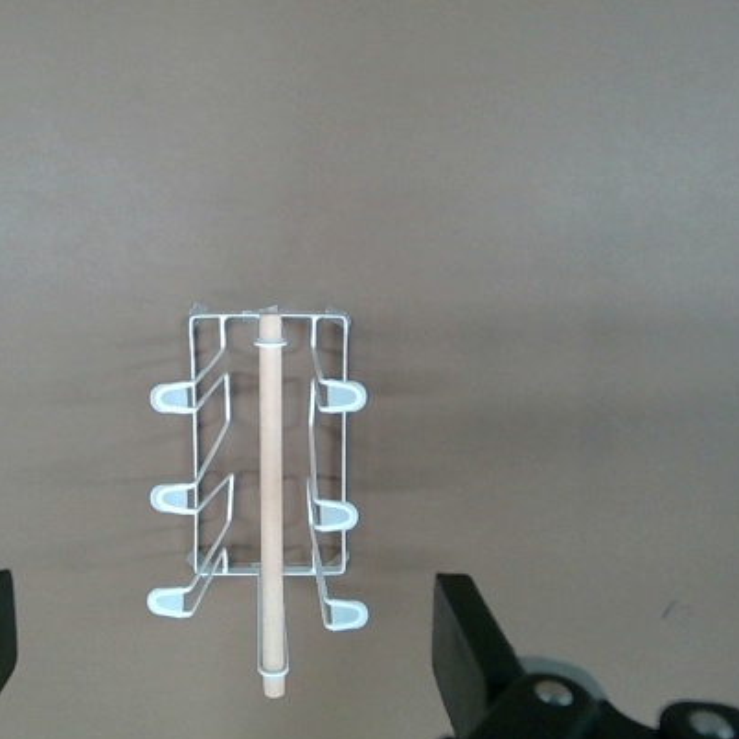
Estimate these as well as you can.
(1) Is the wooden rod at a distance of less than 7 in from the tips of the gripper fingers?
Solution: No
